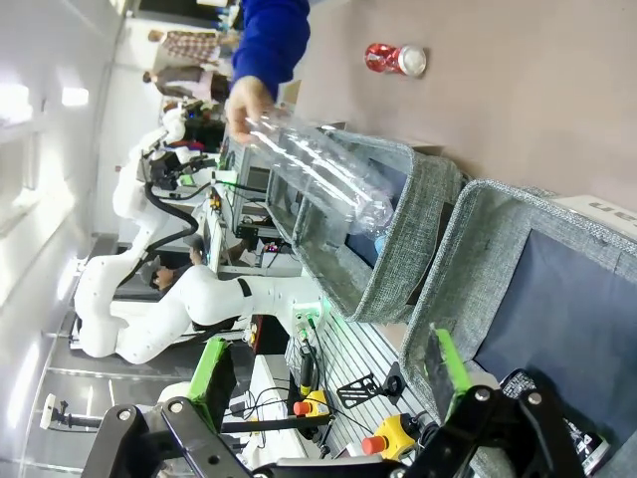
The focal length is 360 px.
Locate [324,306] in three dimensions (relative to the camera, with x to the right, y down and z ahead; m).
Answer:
(0.016, 0.169, 1.023)

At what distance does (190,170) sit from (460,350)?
776 millimetres

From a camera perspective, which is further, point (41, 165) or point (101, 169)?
point (101, 169)

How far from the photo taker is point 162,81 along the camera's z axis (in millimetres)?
4461

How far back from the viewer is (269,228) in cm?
250.5

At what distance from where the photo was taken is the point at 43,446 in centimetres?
204.5

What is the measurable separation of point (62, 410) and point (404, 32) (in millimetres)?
933

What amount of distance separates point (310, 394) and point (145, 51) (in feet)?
17.69

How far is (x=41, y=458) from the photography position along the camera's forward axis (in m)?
1.93

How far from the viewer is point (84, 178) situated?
3.97 metres

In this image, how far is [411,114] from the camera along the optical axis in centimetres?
52.4

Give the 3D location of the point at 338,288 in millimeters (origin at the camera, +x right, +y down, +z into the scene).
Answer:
(29, 61, 525)

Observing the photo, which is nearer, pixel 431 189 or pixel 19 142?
pixel 431 189

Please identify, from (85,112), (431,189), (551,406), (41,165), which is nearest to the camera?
(551,406)

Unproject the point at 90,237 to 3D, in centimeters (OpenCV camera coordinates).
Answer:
(-323.8, -13.2, 440.5)

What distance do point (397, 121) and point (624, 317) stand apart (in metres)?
0.45

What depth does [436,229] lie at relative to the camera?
0.39 metres

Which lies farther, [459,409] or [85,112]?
[85,112]

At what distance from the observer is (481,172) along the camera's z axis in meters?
0.40

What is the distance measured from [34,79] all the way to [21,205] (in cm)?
115.7

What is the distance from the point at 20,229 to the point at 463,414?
140.66 inches

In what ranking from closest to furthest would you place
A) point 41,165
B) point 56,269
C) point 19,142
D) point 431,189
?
point 431,189 → point 19,142 → point 41,165 → point 56,269

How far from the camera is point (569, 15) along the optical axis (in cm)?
25.9
